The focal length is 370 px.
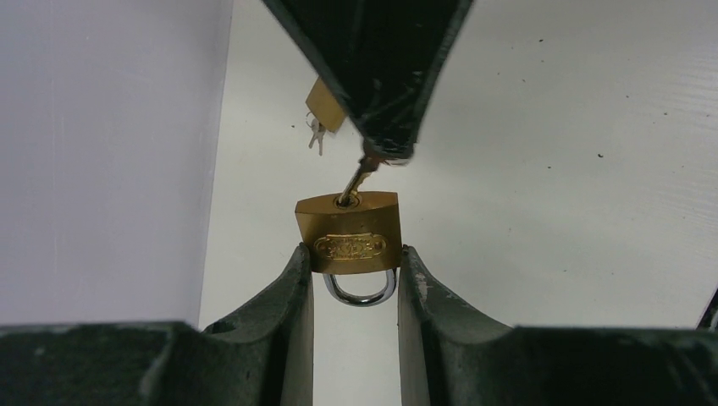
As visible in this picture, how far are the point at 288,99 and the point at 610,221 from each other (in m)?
0.434

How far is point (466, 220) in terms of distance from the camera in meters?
0.368

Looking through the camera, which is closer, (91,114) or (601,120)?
(601,120)

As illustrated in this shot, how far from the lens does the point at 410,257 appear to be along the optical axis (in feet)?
0.435

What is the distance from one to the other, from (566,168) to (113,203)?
26.76 inches

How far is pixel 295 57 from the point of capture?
1.722 feet

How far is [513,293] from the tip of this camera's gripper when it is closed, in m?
0.248

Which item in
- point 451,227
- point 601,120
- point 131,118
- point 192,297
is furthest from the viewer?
point 192,297

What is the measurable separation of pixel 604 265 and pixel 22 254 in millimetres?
766

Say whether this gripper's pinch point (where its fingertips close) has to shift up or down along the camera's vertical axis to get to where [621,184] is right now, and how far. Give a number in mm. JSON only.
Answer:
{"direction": "up", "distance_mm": 34}

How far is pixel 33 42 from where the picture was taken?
1.615ft

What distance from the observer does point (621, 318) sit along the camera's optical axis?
287 mm

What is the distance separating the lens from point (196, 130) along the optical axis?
681 millimetres

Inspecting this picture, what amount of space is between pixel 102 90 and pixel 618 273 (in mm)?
705

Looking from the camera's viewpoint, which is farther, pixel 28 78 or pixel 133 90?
pixel 133 90

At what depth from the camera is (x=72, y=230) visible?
0.592 meters

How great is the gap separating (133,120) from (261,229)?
280 millimetres

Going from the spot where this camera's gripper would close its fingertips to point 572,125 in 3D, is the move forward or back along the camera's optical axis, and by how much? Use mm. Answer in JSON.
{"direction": "forward", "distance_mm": 151}

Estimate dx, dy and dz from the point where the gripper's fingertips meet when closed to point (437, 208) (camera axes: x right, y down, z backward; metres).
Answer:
(0.079, -0.014, -0.240)

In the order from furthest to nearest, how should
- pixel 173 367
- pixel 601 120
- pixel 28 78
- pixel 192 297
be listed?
pixel 192 297 > pixel 28 78 > pixel 601 120 > pixel 173 367

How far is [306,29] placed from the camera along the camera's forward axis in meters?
0.088

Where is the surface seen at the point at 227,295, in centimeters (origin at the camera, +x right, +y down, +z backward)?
(-26.5, 17.6, -70.2)

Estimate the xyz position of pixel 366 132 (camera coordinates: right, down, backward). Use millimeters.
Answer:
(0, -21, -109)

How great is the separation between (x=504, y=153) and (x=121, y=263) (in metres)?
0.676

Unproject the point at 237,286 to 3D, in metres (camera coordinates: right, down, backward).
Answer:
(-0.235, 0.151, -0.674)

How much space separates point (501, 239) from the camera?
0.346 meters

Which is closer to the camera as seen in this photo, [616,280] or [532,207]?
[616,280]
